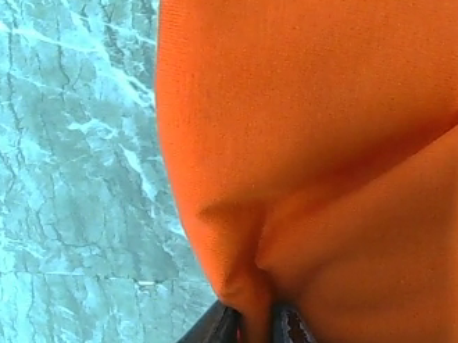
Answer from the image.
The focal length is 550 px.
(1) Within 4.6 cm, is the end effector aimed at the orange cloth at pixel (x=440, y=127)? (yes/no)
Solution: No
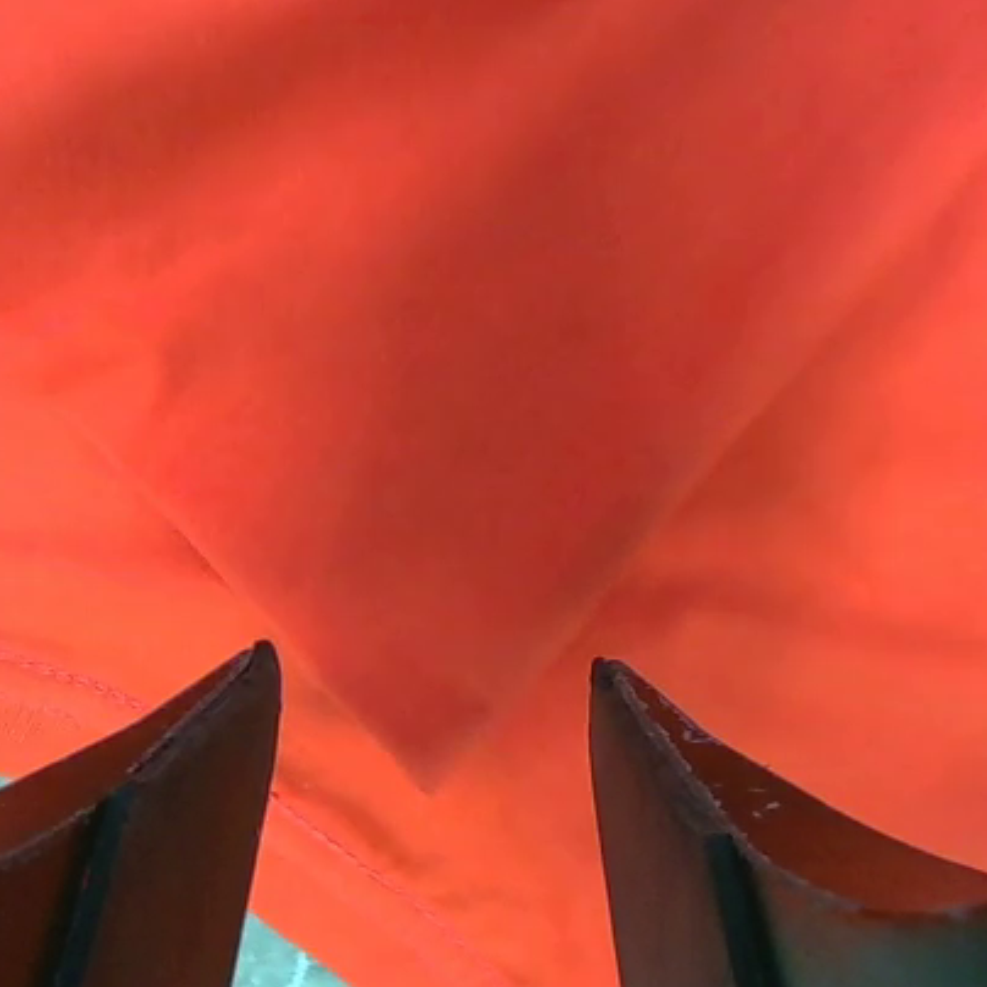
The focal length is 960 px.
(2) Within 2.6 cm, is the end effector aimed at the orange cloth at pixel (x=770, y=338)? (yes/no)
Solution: No
